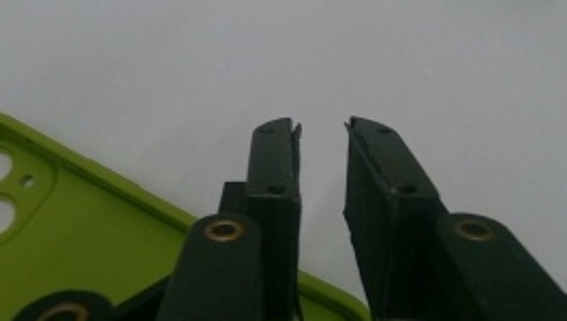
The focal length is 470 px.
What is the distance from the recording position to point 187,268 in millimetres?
65

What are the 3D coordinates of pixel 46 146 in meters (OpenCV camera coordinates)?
(-0.079, -0.005, 0.151)

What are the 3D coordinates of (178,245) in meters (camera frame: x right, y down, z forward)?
(-0.033, 0.026, 0.147)

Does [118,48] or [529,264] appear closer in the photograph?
[529,264]

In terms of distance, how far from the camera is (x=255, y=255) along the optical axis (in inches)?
2.66

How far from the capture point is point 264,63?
0.19m

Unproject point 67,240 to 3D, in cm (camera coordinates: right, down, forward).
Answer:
(-6.7, 2.5, 14.5)

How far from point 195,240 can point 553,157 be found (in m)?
0.16

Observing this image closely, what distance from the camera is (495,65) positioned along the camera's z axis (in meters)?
0.20

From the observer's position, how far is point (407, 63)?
0.638ft

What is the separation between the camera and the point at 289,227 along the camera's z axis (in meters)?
0.08

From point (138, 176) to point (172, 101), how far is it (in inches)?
1.28

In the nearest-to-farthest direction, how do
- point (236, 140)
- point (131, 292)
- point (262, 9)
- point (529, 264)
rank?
point (529, 264) → point (131, 292) → point (236, 140) → point (262, 9)

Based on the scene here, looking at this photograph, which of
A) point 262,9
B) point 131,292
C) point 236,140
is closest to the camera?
point 131,292

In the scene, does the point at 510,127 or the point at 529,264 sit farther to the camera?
the point at 510,127

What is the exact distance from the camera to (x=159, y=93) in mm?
175

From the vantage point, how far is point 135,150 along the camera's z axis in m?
0.16

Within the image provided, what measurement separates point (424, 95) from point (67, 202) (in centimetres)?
13.8

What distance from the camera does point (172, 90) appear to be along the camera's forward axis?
0.18 metres

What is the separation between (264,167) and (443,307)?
38mm

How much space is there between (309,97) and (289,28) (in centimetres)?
3.6

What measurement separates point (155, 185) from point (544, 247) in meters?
0.13

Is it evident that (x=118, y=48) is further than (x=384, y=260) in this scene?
Yes
